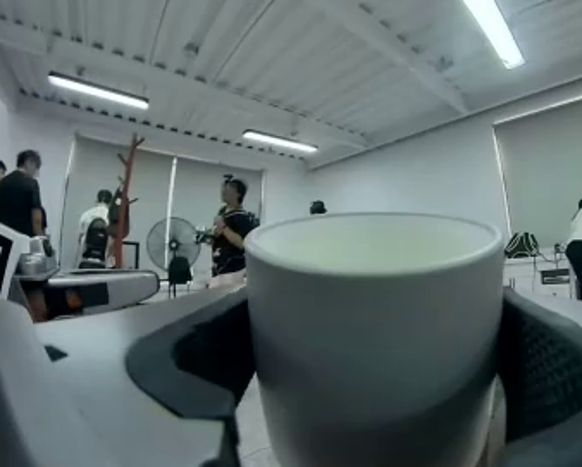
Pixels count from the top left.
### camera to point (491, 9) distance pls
99.7cm

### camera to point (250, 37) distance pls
224.3cm

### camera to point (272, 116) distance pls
374.3cm

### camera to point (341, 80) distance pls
288.4cm

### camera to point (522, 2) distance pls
106.7cm

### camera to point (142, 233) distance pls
512.2cm

